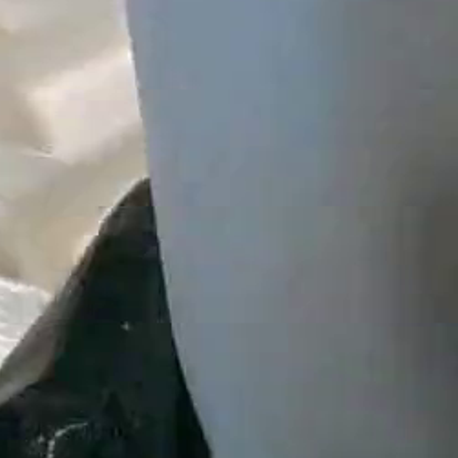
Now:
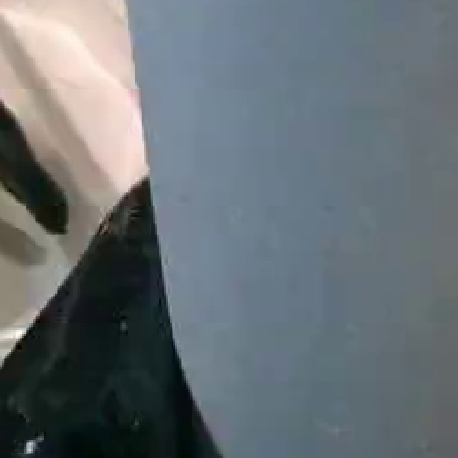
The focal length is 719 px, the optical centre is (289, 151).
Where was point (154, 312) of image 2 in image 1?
on the gripper
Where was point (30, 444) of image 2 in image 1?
on the gripper
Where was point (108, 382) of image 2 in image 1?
on the gripper
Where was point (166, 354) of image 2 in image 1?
on the gripper
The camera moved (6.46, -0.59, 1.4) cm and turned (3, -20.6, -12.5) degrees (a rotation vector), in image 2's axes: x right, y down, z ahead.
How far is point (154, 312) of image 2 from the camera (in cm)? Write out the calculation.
Match in image 1: it moves with the camera, so can't triangulate
Estimated depth ≈ 7.0 cm
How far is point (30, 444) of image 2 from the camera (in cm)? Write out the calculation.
Match in image 1: it moves with the camera, so can't triangulate
Estimated depth ≈ 5.7 cm
